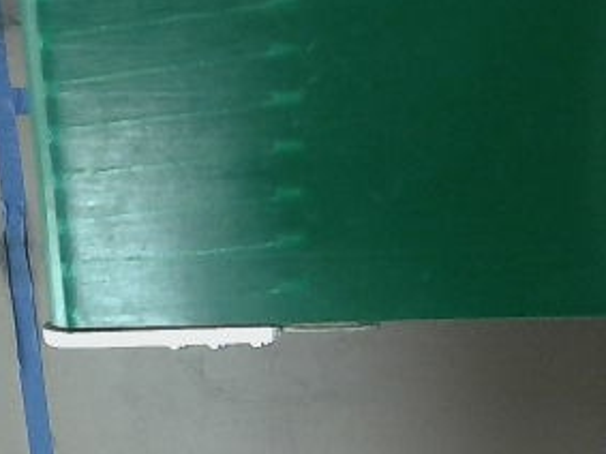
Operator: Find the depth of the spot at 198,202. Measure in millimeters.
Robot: Roughly 326 millimeters.
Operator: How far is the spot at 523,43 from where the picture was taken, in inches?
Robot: Depth: 12.6 inches.
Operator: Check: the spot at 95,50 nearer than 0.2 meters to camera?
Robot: no
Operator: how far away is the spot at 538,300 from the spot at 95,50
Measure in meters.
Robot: Around 0.163 meters.
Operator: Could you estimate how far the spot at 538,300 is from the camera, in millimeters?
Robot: The depth is 331 millimeters.
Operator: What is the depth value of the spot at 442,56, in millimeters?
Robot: That's 320 millimeters.
